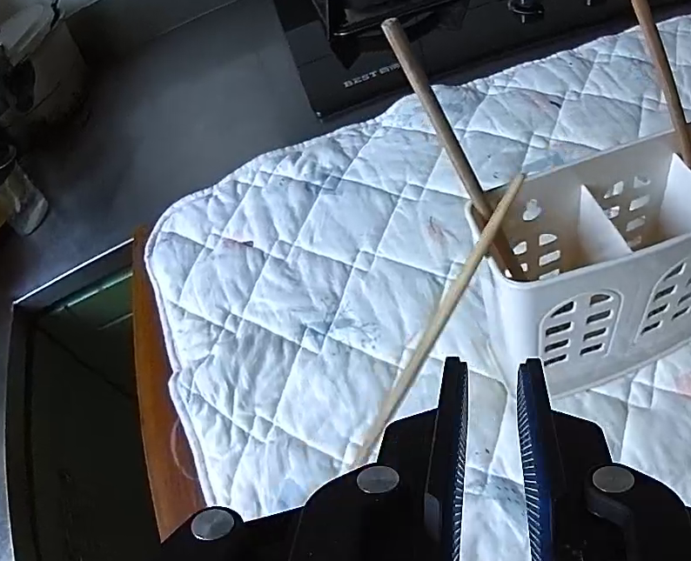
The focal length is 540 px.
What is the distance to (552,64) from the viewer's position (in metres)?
0.504

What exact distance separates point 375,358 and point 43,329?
0.491m

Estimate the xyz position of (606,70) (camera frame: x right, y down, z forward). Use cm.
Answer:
(26.4, -22.1, 48.1)

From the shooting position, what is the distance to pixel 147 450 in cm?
40.6

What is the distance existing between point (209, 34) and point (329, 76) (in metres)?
0.323

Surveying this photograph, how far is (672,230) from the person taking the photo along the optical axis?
285 mm

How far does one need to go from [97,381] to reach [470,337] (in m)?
0.582

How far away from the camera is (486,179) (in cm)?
44.2

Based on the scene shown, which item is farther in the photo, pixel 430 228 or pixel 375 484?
pixel 430 228

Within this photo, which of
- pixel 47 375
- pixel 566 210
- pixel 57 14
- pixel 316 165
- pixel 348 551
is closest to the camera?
pixel 348 551

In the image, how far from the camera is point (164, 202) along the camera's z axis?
590mm

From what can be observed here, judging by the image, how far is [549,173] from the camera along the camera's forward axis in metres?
0.252

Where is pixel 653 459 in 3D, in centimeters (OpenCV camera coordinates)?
(18.3, 11.7, 28.0)

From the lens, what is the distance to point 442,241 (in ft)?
1.383

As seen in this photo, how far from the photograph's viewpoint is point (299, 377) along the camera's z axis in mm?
393

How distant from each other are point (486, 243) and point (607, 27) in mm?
519

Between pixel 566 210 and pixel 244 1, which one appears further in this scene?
pixel 244 1
